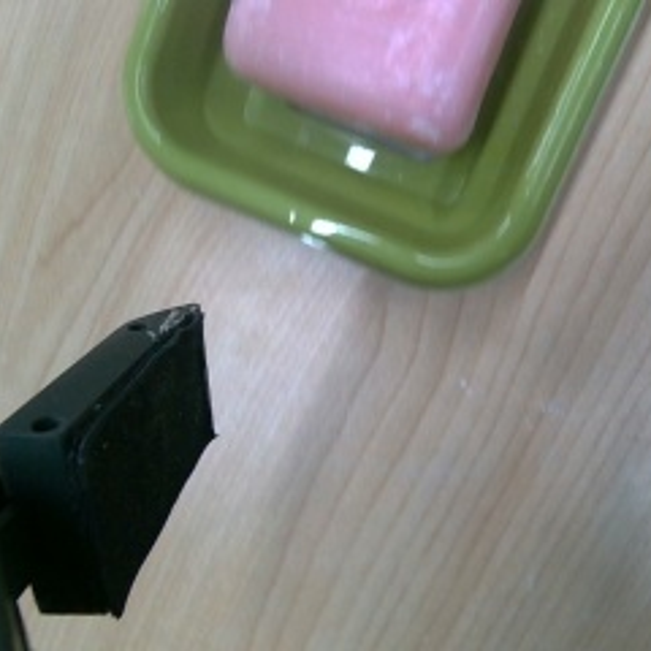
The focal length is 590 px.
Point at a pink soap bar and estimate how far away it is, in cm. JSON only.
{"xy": [381, 63], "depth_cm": 11.0}
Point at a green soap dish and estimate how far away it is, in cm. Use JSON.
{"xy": [435, 218], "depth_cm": 13.7}
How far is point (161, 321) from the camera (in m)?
0.09
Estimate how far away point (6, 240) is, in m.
0.17
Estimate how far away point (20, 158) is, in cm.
16.4
